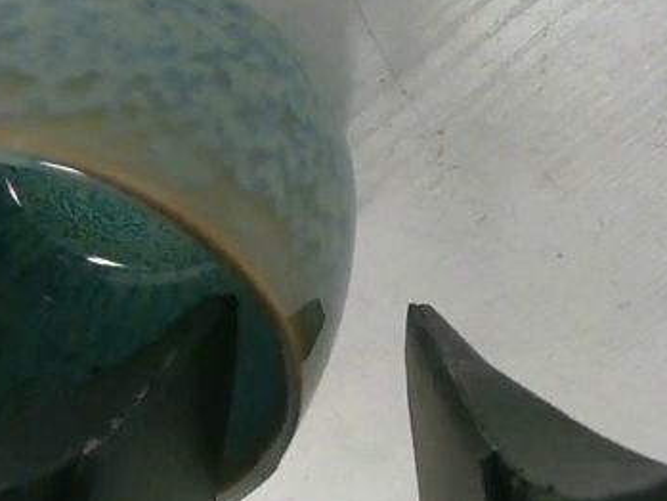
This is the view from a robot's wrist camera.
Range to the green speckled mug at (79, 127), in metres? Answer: 0.103
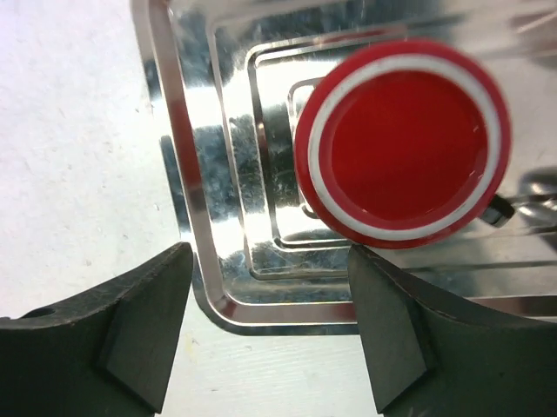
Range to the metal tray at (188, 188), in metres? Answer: 0.236
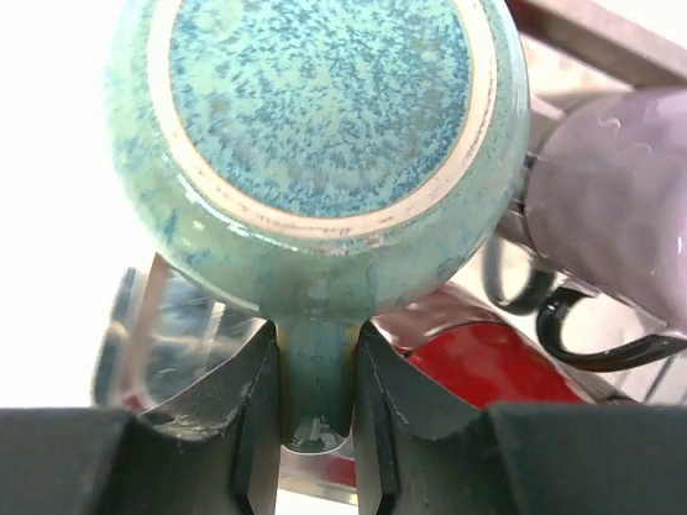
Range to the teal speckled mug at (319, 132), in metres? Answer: 0.102
